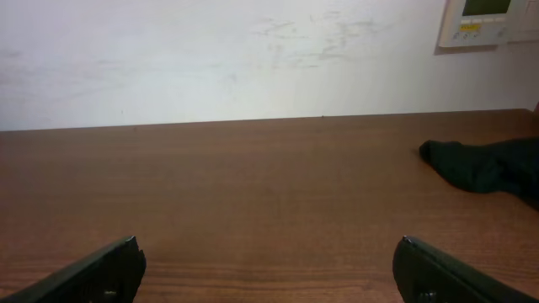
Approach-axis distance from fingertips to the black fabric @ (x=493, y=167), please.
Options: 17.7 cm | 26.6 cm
26.6 cm
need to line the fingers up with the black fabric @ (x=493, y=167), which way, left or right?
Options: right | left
right
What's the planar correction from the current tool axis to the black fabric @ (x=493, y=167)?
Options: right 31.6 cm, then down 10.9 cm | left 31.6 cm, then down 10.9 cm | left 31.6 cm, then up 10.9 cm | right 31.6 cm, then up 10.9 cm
right 31.6 cm, then down 10.9 cm
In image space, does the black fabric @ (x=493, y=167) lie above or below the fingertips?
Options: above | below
above
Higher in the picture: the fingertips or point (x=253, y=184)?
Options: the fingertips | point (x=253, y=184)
point (x=253, y=184)
